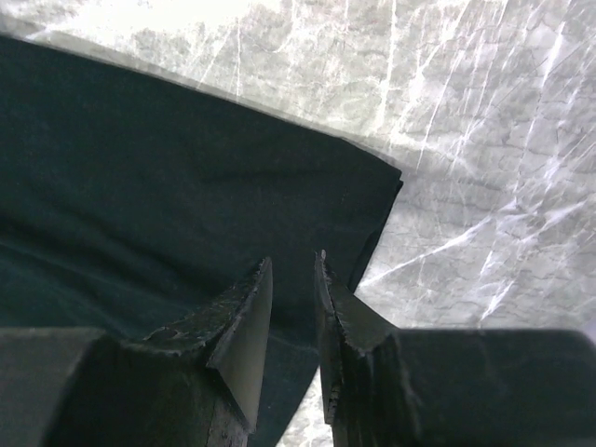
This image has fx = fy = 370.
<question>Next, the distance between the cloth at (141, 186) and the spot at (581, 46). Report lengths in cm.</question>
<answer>~23.4 cm.</answer>
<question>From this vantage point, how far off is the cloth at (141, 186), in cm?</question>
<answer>~21.5 cm.</answer>
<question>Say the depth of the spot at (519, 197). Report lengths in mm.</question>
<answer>~195 mm.</answer>
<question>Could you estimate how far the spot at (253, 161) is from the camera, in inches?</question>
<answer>~7.9 in.</answer>
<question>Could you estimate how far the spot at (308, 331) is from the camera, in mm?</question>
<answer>~250 mm.</answer>
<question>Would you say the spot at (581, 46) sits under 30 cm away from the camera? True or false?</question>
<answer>True.</answer>
